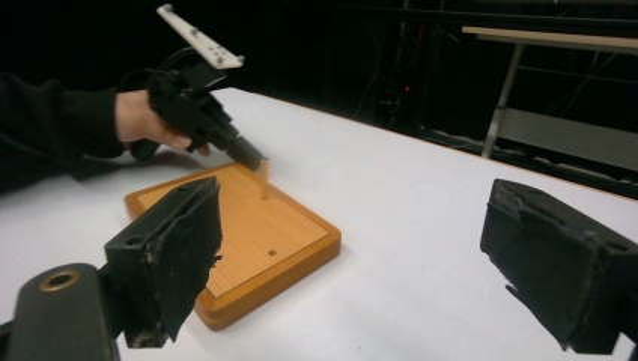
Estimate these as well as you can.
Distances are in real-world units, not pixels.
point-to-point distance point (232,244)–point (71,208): 19 centimeters
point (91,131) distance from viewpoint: 34 centimeters
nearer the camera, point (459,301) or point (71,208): point (459,301)
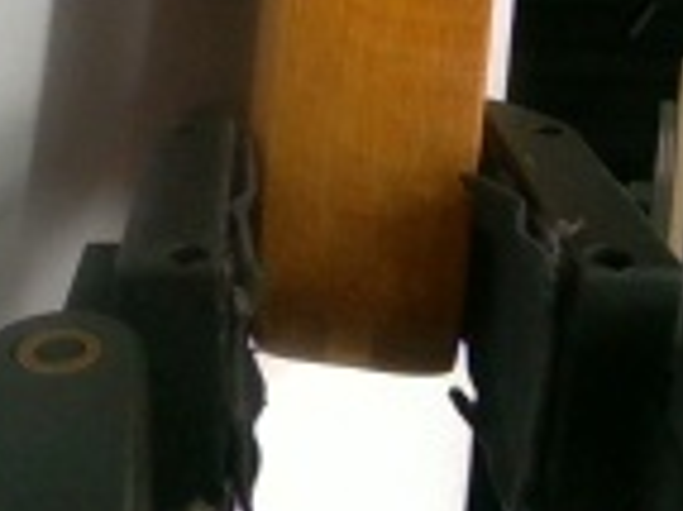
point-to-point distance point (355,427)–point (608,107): 184 centimeters
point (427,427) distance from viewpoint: 38 centimeters
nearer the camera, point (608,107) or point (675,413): point (675,413)
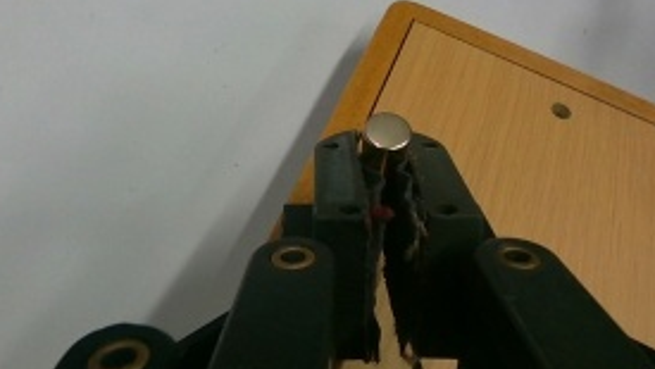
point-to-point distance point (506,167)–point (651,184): 4 centimeters
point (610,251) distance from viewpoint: 13 centimeters
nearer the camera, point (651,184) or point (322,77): point (651,184)
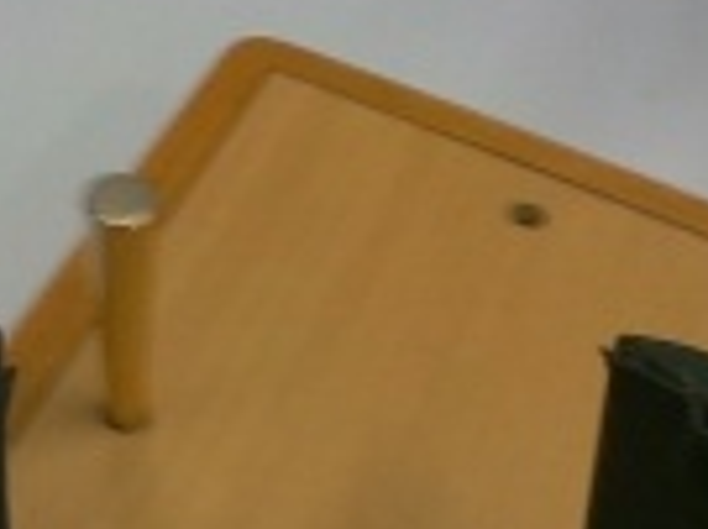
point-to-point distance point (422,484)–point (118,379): 4 centimeters
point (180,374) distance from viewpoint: 16 centimeters
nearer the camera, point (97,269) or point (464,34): point (97,269)
